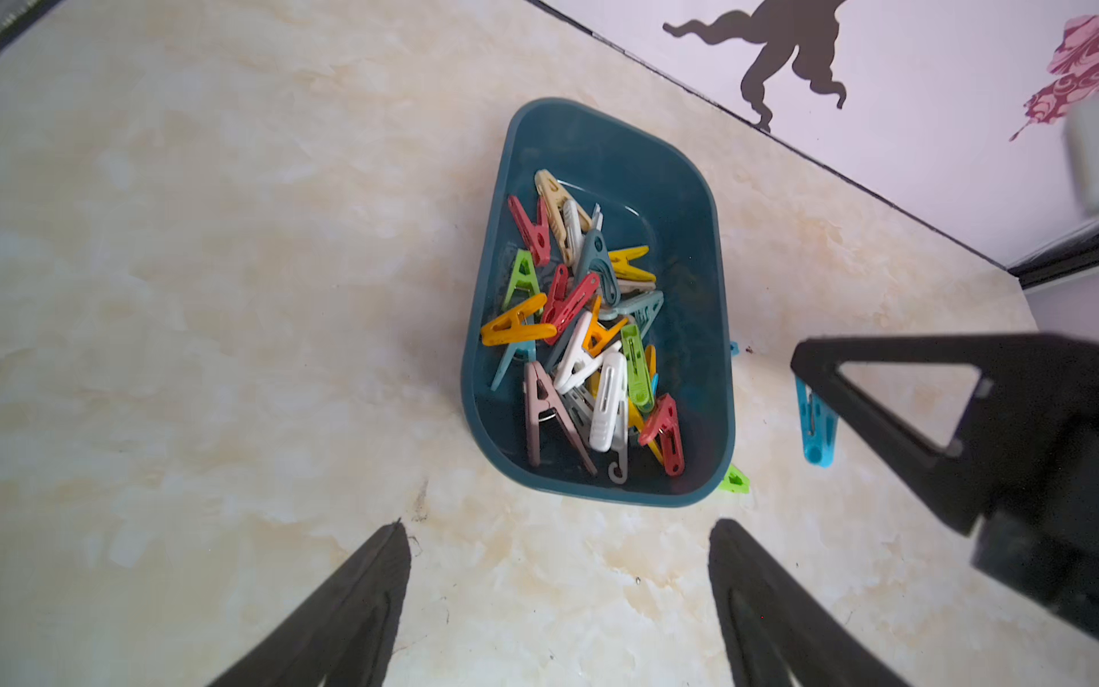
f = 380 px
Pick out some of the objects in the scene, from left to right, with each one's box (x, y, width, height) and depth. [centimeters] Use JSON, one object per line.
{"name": "dark teal plastic basket", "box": [461, 98, 275, 409], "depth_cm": 32.5}
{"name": "yellow clothespin", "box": [481, 294, 76, 52], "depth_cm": 25.0}
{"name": "green clothespin", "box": [501, 249, 40, 61], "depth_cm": 26.9}
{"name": "red clothespin", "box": [508, 195, 43, 72], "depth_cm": 28.2}
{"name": "red clothespin", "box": [524, 361, 73, 115], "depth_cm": 23.8}
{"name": "yellow clothespin", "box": [535, 169, 57, 97], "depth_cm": 30.0}
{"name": "red clothespin", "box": [541, 264, 59, 81], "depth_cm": 25.8}
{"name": "white clothespin", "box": [554, 310, 67, 83], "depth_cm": 24.3}
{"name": "white clothespin", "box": [562, 198, 22, 72], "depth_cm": 29.6}
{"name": "orange clothespin", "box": [583, 295, 45, 61], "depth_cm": 26.4}
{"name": "white clothespin", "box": [588, 352, 39, 100], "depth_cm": 23.1}
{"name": "yellow clothespin", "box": [609, 246, 47, 36], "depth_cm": 30.7}
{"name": "green clothespin", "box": [620, 323, 34, 90], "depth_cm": 25.6}
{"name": "red clothespin", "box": [638, 394, 47, 83], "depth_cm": 24.6}
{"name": "green clothespin", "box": [719, 464, 31, 29], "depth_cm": 29.0}

